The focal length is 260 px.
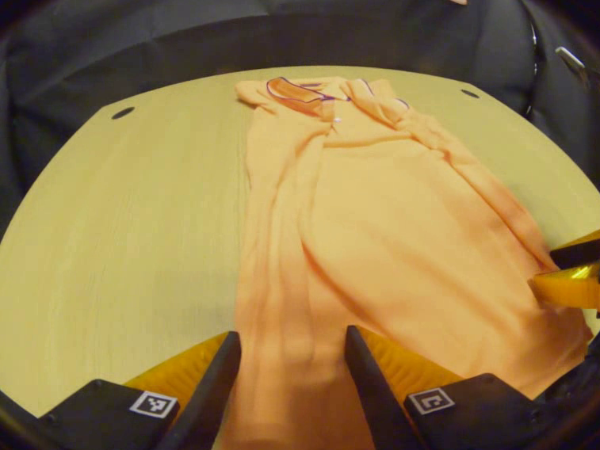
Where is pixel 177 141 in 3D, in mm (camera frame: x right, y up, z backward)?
(-161, 127, -292)

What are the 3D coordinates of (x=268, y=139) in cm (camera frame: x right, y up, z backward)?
(-3.5, 11.0, -26.9)

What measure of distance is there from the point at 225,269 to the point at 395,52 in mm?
757

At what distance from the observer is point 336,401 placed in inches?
4.44

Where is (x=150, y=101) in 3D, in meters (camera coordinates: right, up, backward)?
(-0.327, 0.317, -0.427)

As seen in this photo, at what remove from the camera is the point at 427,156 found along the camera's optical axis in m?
0.260

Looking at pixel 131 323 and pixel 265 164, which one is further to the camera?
pixel 265 164

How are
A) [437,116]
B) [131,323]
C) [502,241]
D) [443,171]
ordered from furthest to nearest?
[437,116] → [443,171] → [502,241] → [131,323]

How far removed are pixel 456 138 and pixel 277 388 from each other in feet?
1.200

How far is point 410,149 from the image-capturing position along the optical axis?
26.9 centimetres

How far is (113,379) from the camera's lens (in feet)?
0.357

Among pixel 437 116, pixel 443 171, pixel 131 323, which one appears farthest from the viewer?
pixel 437 116

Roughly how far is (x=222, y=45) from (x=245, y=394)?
0.747 metres

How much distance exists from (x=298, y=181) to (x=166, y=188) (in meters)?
0.134

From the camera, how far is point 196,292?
16.1 centimetres

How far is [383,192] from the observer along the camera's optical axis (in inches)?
8.71

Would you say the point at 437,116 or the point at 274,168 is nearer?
the point at 274,168

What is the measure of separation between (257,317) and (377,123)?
0.305 metres

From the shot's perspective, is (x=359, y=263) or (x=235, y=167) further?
(x=235, y=167)

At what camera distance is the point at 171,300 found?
0.511 feet

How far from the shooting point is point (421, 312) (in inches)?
5.83

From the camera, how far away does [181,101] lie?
397 mm

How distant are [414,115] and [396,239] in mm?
233
